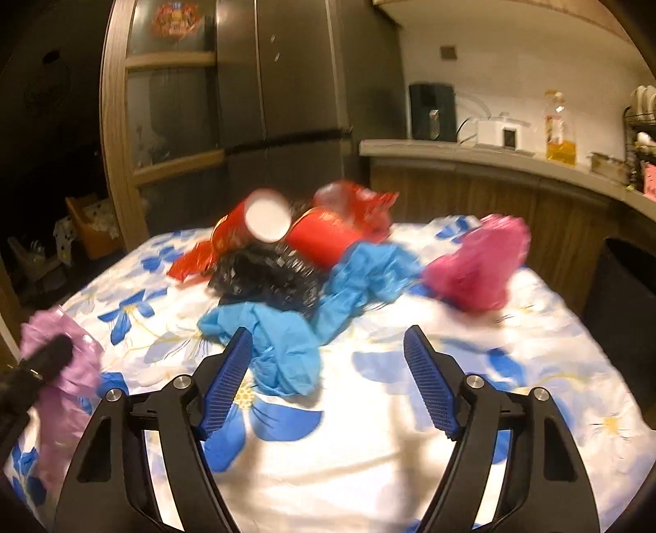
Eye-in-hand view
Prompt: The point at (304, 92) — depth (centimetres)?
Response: 73.4 cm.

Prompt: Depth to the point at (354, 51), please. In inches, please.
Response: 26.7 in.

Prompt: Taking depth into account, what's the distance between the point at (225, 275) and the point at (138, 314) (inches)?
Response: 4.7 in.

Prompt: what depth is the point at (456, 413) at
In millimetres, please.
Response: 60 mm.

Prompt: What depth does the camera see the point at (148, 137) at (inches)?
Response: 33.4 in.

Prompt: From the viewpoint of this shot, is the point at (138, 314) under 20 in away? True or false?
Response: True.

